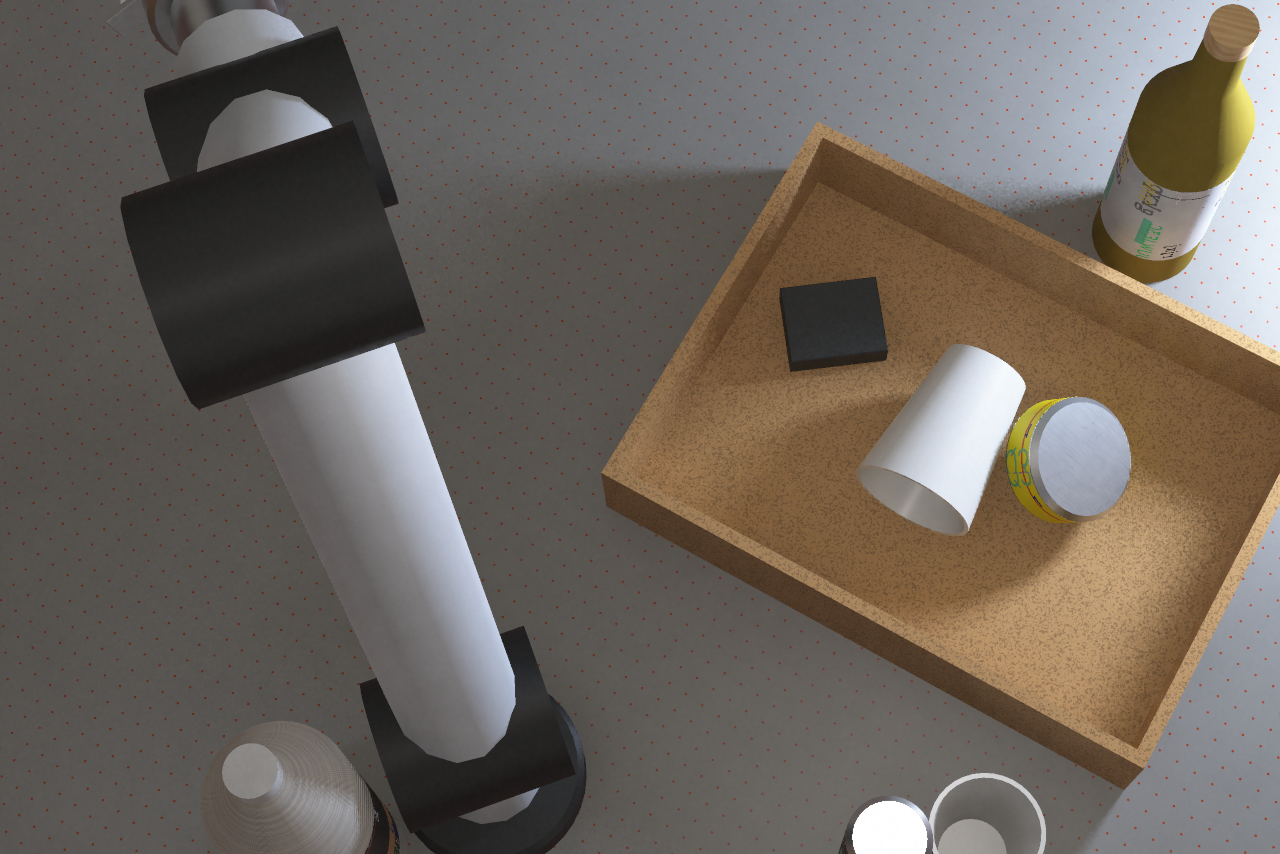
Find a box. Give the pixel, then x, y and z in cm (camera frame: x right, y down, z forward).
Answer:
(833, 324), at (13.7, -7.2, 158.7)

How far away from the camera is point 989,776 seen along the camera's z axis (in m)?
1.408

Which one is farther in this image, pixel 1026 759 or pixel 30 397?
pixel 30 397

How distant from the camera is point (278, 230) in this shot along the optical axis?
0.932 m

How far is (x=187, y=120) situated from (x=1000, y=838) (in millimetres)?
724

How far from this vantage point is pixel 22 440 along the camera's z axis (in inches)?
63.12

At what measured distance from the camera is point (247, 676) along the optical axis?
5.053 feet

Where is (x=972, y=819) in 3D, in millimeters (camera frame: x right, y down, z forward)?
(220, 260, 1487)

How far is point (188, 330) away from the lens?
931 millimetres

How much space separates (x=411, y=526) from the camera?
1.111 m

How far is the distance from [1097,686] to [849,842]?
0.252 metres

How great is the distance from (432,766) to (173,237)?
47.8 centimetres

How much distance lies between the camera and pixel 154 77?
5.570 feet

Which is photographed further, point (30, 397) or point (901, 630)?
point (30, 397)

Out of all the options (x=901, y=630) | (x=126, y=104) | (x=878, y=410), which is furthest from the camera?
(x=126, y=104)

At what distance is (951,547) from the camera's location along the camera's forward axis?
5.088 ft

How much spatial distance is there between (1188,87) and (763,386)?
368 millimetres

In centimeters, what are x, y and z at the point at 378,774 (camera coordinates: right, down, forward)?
(-17.6, 23.4, 151.4)

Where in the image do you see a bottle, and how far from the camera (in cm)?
[1179,155], 143.6 cm
